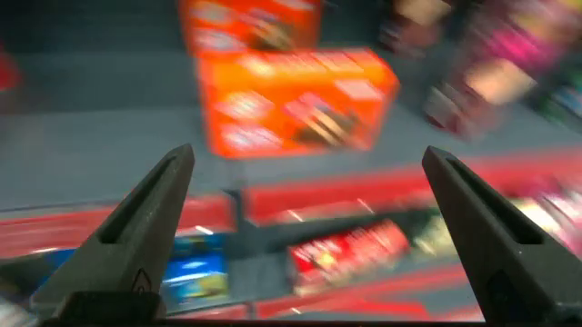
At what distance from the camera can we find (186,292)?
57.0 cm

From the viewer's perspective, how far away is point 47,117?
36.2 cm

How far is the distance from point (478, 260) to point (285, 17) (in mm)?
418

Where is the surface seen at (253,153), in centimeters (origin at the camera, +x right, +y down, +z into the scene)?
(-4.0, -1.1, 32.7)

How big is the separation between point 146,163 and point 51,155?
0.106m

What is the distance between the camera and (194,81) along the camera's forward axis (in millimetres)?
425

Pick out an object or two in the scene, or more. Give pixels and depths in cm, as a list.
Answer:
- shelf [109,146]: 33.7 cm
- orange chocolate box [295,95]: 27.7 cm

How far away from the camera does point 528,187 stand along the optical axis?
0.372 meters

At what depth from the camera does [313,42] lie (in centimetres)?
49.3

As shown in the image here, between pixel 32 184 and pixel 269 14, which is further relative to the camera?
pixel 269 14

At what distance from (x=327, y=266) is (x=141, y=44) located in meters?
0.511

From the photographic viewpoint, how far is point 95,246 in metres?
0.074

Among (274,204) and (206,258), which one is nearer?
(274,204)

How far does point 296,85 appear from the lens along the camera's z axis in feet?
0.881

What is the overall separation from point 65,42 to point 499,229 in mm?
604

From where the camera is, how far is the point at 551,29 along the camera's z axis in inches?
10.97

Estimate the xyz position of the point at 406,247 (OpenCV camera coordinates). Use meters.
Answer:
(0.241, 0.174, 0.609)

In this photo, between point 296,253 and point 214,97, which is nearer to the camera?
point 214,97
